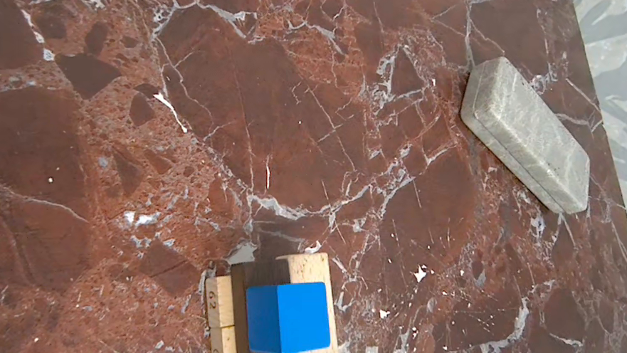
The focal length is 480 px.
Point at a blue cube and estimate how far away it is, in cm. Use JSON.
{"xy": [286, 310], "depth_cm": 22.6}
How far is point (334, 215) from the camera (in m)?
0.335
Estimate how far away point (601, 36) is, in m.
0.678
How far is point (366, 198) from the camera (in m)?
0.355
